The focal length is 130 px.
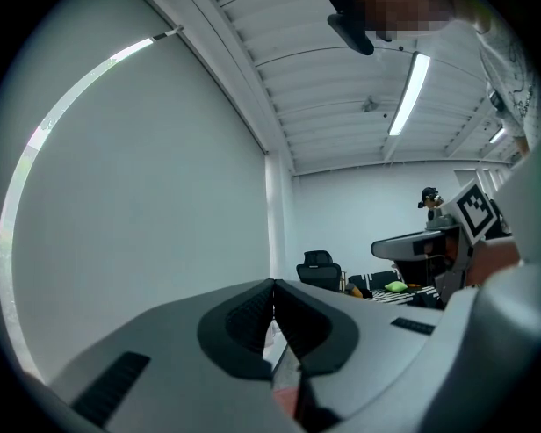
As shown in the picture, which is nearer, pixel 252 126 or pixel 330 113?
pixel 252 126

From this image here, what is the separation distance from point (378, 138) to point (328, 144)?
112.4 centimetres

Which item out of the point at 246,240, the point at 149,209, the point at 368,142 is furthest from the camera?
the point at 368,142

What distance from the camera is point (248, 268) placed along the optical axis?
3.629 ft

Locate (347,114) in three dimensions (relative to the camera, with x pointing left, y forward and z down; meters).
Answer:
(-1.236, 1.659, -1.647)

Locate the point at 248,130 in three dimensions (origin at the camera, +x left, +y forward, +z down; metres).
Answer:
(0.273, 1.451, -1.054)

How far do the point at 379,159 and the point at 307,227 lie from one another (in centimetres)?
242.2

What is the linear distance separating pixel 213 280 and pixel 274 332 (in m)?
0.863

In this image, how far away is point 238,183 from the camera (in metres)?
1.135

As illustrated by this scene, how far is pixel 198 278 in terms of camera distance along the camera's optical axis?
24.02 inches

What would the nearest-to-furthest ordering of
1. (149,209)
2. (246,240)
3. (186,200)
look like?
(149,209), (186,200), (246,240)

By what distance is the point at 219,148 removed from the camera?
90.7 cm

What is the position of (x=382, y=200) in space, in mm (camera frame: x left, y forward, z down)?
(-2428, 2381, -347)

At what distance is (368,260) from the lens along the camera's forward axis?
2.162 meters

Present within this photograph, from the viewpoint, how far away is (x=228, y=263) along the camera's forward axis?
2.858ft

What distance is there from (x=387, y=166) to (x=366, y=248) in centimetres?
211.0

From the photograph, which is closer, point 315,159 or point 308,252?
point 308,252

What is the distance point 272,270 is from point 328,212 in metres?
1.845

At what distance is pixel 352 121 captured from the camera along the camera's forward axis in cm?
180.2

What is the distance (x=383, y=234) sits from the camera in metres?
2.199

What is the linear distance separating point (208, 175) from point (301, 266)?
1342 mm

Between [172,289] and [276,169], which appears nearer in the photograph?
[172,289]

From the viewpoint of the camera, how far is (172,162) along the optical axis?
53.7 centimetres
